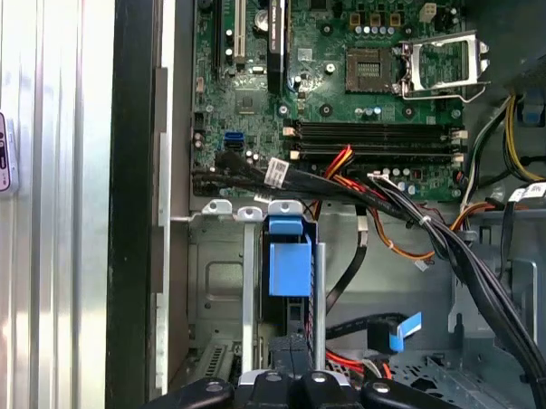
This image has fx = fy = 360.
Prompt: Locate a blue plug with one point. It may not be in the frame, in which case answer "n/a".
Response: (403, 328)

